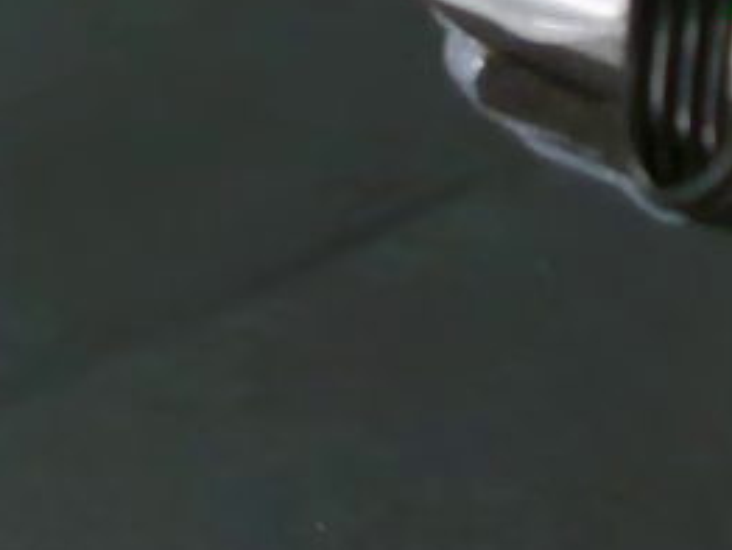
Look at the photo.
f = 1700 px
1. How far are the surface at x=333, y=177 and the surface at x=462, y=353 from each other, in centimeters? Answer in JSON.
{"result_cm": 8.3}
2. Where along the depth axis is the surface at x=244, y=495, counting from the camera, in centimeters? Answer in JSON.
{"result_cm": 41.4}
3. Quick one: depth of the surface at x=437, y=199, in centimeters? Answer in JSON.
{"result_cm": 44.9}
4. Seen from the camera, which is farther off, the surface at x=118, y=221 or the surface at x=462, y=353? Answer in JSON.
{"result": "surface at x=118, y=221"}
5. Seen from the camera, which is farther off, the surface at x=333, y=177 or the surface at x=560, y=520? Answer in JSON.
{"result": "surface at x=333, y=177"}
6. depth of the surface at x=685, y=470
(in centimeters) Answer in JSON.
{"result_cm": 36.1}
7. Measure the surface at x=437, y=199 to the surface at x=560, y=520, straight line. (in centimeters) Answer in JSON.
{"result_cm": 11.2}
